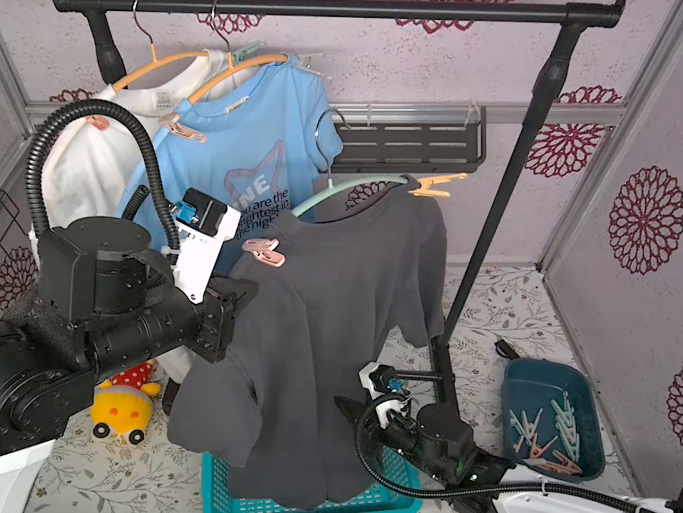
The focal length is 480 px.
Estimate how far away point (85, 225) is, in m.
0.339
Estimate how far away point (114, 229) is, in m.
0.346
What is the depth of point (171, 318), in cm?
40.8
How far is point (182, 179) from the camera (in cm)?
64.7
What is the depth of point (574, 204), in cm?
112.0
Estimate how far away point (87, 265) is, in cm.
31.5
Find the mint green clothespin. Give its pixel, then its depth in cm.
(238, 57), 69.3 cm
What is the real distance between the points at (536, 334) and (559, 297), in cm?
21.0
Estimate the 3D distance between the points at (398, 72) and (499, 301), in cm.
58.7
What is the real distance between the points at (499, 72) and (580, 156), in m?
0.300
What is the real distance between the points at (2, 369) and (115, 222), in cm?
12.6
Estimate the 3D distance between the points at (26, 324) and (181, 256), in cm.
12.9
